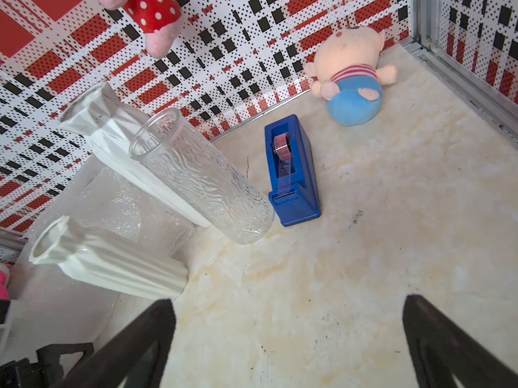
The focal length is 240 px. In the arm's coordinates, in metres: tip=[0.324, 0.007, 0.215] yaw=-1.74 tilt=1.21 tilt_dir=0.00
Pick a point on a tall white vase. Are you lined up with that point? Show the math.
Tall white vase: at (95, 255)
Where the gripper would land if lowered straight down: (372, 369)
Offset right in the image ≈ -0.275 m
Offset up in the image ≈ 0.098 m
Image right, in the arm's axes = (cos(yaw), sin(yaw)) = (cos(-1.74), sin(-1.74)) = (-0.168, -0.986)
Image up, in the arm's axes = (-sin(yaw), cos(yaw)) = (0.986, -0.168)
Move = offset right × image right + offset up × image up = -0.275 × (-0.168, -0.986) + 0.098 × (0.986, -0.168) = (0.143, 0.255) m
Goal = tip + move = (0.324, 0.007) + (0.143, 0.255) = (0.467, 0.262) m
Length of the move = √(0.143² + 0.255²) = 0.292 m
Lined up (within 0.02 m)? 0.292 ≥ 0.02, so no
